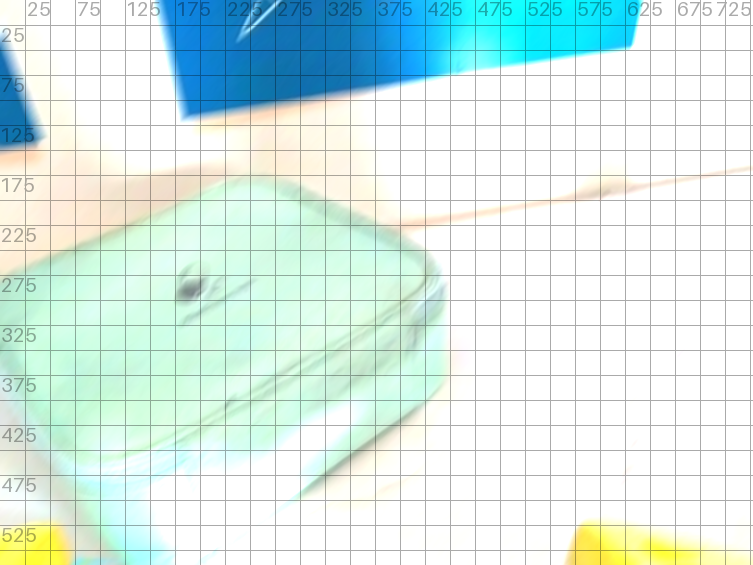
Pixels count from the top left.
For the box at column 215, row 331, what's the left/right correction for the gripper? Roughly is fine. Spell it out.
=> Left: six centimetres
